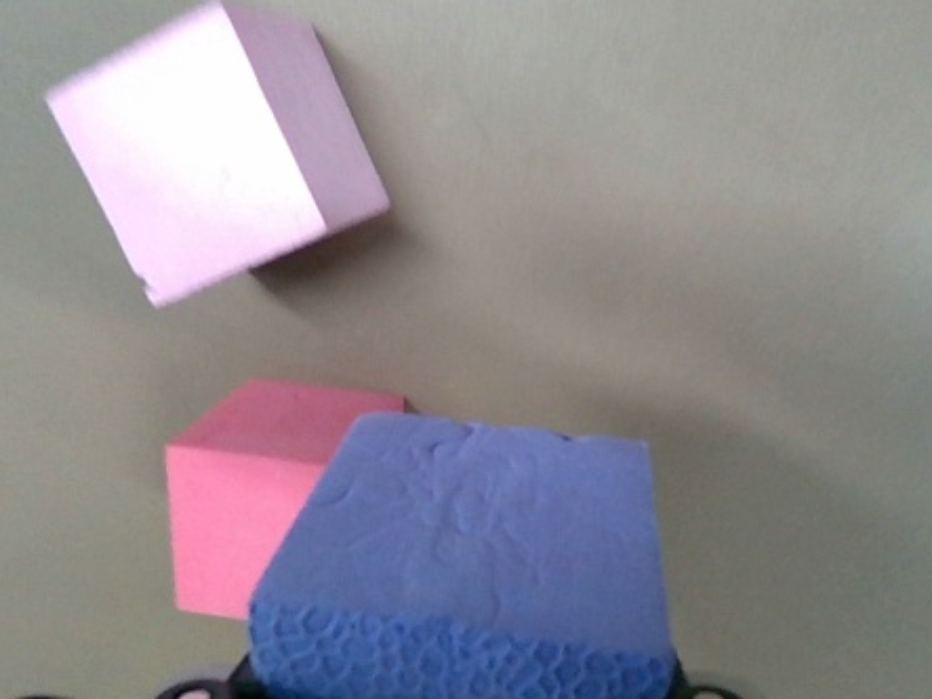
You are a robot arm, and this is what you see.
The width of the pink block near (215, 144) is 0.08 m.
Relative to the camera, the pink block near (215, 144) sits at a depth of 0.22 m.
